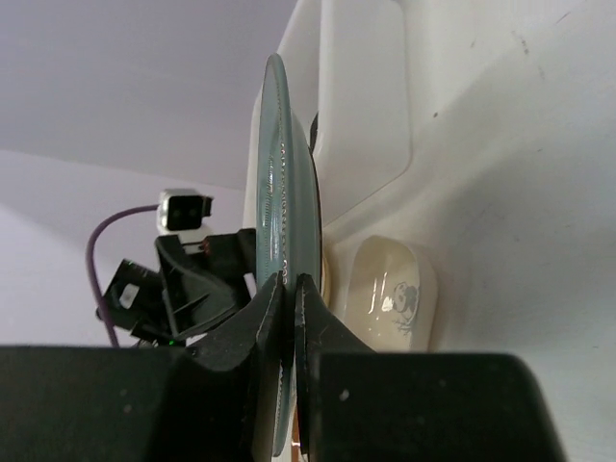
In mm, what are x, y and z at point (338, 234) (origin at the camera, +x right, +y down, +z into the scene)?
(48, -4, 611)

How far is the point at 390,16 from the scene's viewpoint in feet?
1.553

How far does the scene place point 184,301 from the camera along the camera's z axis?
347 mm

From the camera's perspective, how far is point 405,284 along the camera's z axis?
412 millimetres

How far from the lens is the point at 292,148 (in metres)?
0.152

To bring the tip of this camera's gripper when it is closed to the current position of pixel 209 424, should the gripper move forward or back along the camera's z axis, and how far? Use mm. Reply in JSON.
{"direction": "back", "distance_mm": 111}

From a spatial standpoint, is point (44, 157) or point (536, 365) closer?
point (536, 365)

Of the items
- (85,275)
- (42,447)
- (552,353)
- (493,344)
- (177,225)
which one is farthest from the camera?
(85,275)

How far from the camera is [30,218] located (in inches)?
35.29

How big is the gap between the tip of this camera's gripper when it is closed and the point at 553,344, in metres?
0.202

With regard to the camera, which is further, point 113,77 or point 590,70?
point 113,77

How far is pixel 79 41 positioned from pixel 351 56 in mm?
492

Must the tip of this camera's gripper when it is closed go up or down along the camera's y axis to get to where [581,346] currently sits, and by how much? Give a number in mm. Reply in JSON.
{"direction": "down", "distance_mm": 51}

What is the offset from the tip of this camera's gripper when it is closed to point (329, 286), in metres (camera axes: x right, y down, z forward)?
(0.040, 0.061, 0.446)

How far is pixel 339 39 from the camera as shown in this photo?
404 mm

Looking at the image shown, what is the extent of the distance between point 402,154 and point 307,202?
0.316 meters

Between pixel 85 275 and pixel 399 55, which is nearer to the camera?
pixel 399 55

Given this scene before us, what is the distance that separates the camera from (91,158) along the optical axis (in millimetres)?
950

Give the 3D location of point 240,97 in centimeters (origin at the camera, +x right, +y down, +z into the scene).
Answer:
(-13.7, -27.9, 75.2)

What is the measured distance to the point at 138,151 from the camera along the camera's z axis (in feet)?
3.039

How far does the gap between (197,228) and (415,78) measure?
31.4 centimetres

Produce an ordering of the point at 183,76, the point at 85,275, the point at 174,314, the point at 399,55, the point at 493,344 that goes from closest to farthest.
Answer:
the point at 493,344
the point at 174,314
the point at 399,55
the point at 183,76
the point at 85,275

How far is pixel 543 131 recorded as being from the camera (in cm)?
27.6

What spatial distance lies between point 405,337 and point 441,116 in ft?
0.772

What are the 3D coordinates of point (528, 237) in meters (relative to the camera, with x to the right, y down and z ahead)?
(0.163, 0.000, 0.277)

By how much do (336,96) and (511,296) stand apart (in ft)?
0.812

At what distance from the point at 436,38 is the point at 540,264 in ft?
0.952
